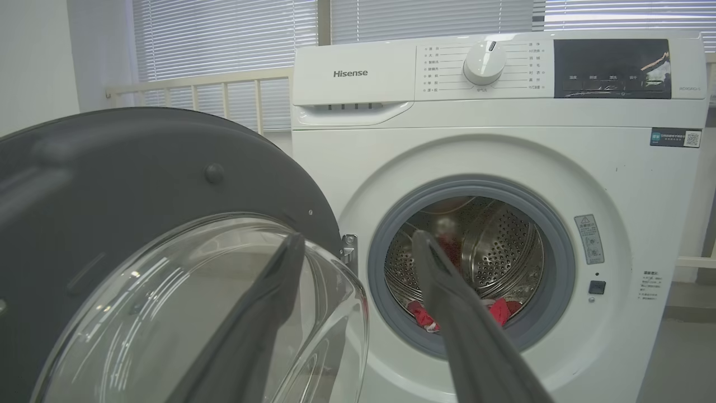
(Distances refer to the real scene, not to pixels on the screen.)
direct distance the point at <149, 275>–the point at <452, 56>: 0.45 m
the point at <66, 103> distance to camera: 1.12 m
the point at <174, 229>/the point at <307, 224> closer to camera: The point at <174, 229>
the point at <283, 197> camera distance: 0.31 m
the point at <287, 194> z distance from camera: 0.32 m
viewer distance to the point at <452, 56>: 0.39 m
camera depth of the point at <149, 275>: 0.19 m
